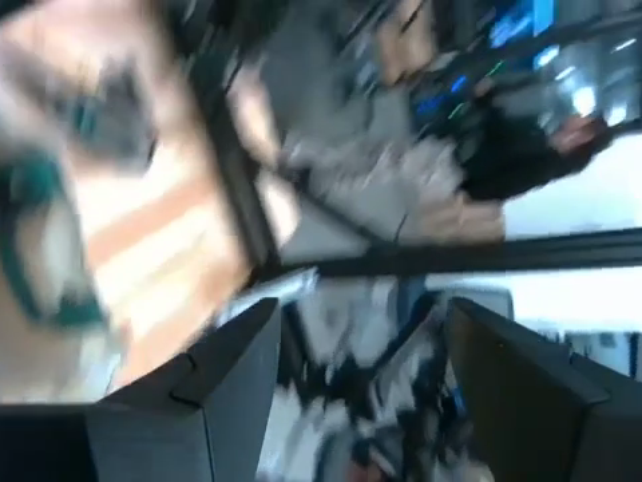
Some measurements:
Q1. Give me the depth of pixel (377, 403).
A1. 0.711m.

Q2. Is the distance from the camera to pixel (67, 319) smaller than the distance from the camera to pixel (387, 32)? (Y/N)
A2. Y.

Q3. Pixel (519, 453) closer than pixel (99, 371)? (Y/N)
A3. Y.

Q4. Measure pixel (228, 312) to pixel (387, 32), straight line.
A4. 1.677m.

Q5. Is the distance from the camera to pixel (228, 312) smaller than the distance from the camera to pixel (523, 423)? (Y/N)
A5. N.

